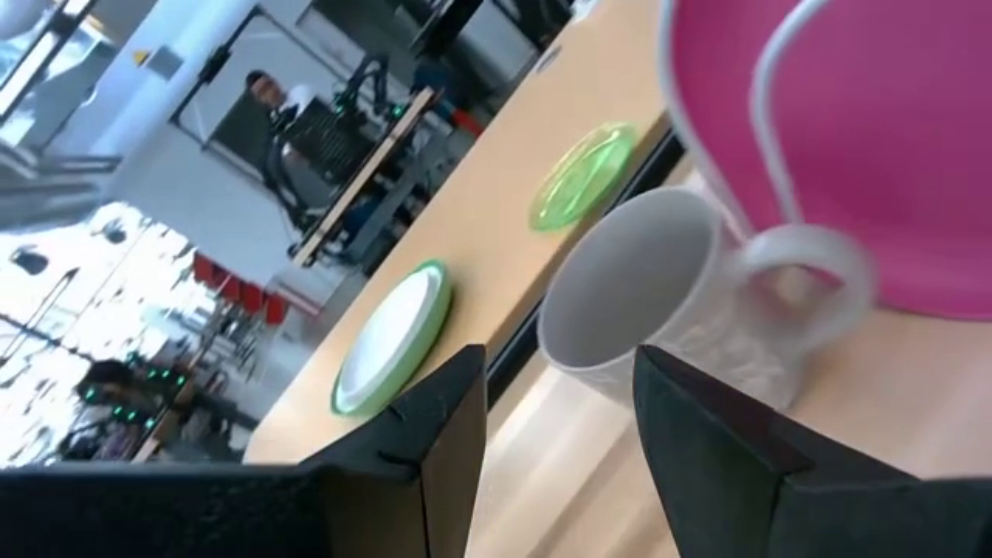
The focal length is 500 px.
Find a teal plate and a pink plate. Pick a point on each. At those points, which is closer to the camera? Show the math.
Teal plate: at (397, 335), depth: about 66.2 cm
Pink plate: at (884, 82), depth: about 18.7 cm
Depths: 18.7 < 66.2
Answer: pink plate
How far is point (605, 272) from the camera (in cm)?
27.7
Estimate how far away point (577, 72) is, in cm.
88.8
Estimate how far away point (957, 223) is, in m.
0.193
